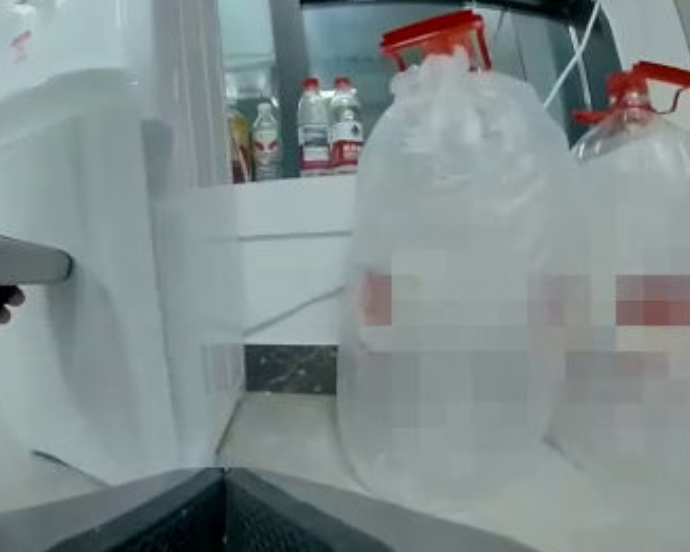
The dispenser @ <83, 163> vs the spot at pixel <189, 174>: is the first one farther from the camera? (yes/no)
no
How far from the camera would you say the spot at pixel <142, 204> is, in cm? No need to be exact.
approximately 24 centimeters
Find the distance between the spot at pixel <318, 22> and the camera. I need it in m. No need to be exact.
approximately 0.83 meters
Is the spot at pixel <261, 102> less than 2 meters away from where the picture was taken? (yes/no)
yes
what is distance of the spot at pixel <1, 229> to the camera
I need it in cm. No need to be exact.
approximately 22 centimeters
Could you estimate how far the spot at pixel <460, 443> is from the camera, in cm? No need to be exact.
approximately 32 centimeters
